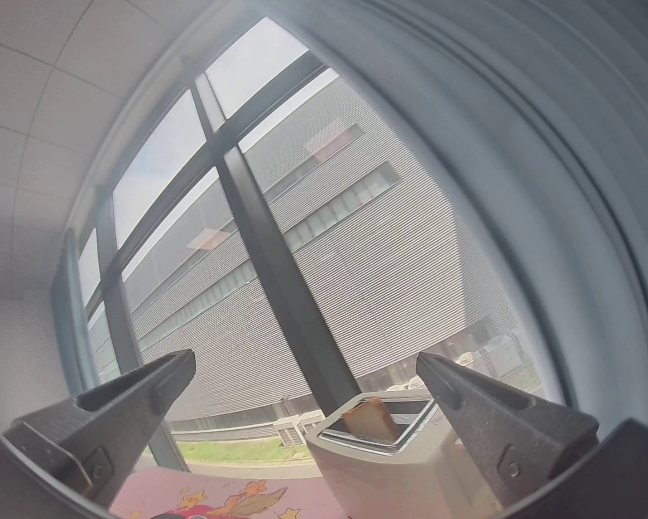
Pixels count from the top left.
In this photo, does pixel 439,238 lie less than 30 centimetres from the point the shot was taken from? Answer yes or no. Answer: No
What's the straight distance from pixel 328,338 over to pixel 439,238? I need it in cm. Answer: It's about 46.1 centimetres.
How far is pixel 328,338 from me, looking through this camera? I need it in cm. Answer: Somewhere near 75.3 centimetres.
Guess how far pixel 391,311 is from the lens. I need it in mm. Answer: Looks like 686 millimetres.
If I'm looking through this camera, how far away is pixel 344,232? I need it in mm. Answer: The depth is 745 millimetres.
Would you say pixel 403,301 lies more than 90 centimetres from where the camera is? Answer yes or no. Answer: No
